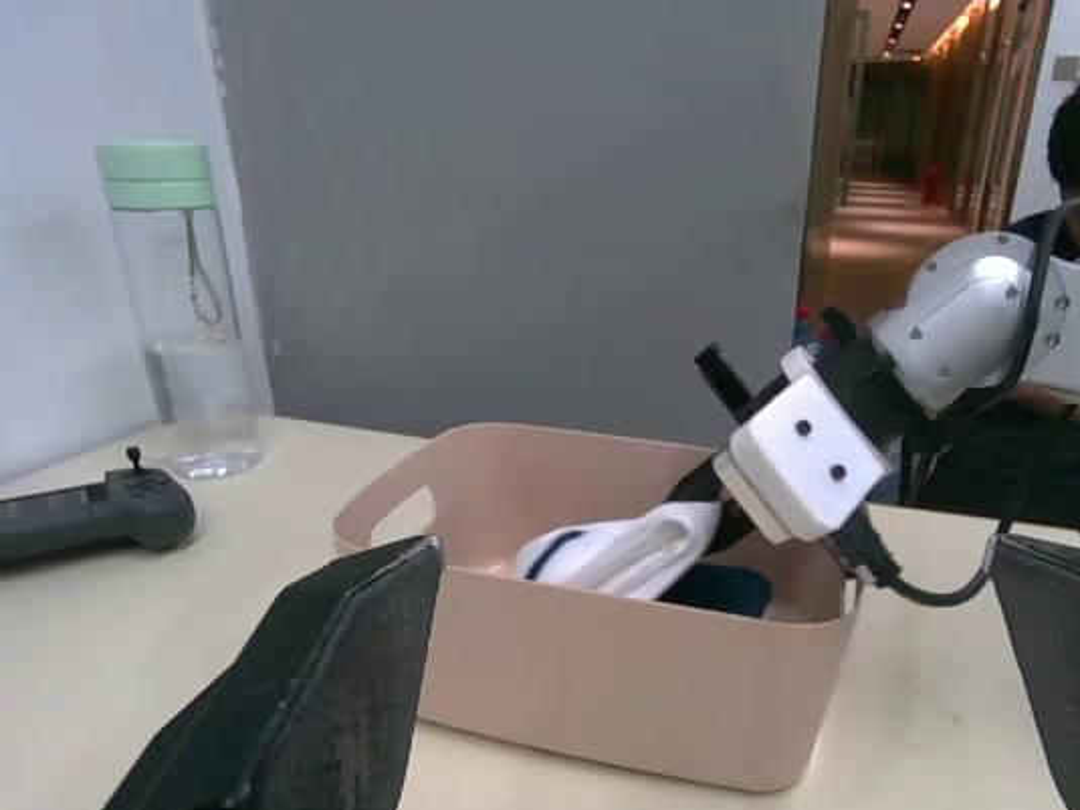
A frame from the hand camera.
the container at pixel (158,186) camera distance:
59.0 cm
the container at pixel (158,186) end-to-end length:
26.1 cm
